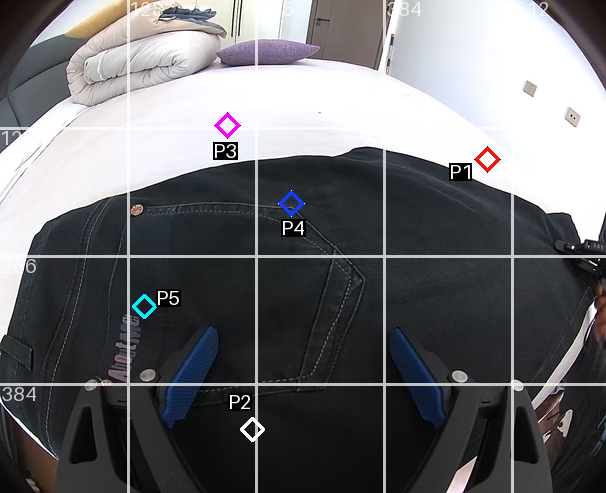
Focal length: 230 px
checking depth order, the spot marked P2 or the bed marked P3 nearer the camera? the spot marked P2
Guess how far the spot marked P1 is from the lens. About 35.7 cm from the camera.
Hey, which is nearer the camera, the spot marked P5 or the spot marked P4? The spot marked P5 is the nearer one.
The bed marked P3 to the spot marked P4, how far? It comes to 23.0 cm.
